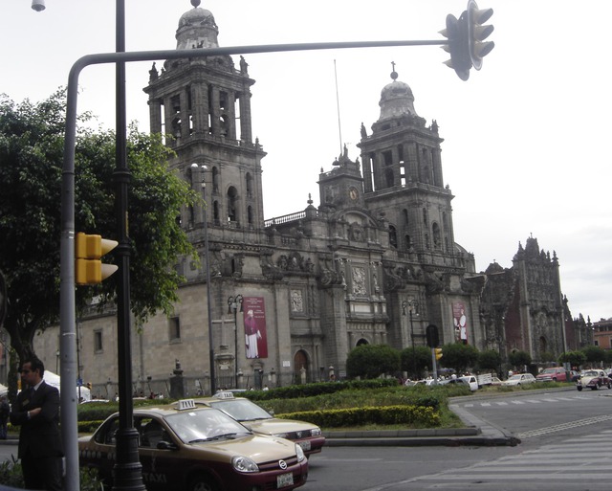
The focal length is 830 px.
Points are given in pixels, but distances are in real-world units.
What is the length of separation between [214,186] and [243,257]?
17.6 feet

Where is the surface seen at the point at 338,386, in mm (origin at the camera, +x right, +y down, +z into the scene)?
(1440, 6134, 36125)

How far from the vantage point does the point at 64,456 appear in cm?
1027

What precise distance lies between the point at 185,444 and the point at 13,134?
14041 mm

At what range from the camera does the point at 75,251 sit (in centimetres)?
1091

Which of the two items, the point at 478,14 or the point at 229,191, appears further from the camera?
the point at 229,191

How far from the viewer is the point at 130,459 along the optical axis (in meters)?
11.1

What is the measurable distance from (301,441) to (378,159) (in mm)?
65229

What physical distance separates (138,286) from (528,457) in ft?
45.8

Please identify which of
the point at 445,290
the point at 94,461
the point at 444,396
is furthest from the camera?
the point at 445,290

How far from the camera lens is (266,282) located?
58469mm

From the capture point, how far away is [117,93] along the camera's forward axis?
12.5 metres

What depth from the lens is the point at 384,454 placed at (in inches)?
715

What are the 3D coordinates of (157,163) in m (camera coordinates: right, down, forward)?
(-4.75, -2.63, 26.47)

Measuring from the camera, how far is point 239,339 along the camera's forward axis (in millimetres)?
55875

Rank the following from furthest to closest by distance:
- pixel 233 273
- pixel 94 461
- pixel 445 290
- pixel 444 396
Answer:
1. pixel 445 290
2. pixel 233 273
3. pixel 444 396
4. pixel 94 461

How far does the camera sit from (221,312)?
5419 centimetres

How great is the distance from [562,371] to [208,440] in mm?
56819

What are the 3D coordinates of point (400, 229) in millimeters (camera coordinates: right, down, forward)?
(8732, -1507, 76750)

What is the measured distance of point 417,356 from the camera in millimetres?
64375

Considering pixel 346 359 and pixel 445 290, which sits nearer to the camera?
pixel 346 359

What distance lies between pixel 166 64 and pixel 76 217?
4015cm
